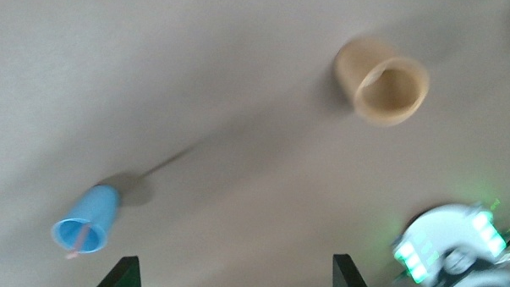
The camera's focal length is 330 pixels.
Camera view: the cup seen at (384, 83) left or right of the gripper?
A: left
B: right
B

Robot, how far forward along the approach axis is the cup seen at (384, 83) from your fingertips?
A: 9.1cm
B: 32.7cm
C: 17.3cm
B

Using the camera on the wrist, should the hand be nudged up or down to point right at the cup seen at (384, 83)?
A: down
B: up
B

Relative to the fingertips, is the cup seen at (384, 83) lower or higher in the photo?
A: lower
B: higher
B

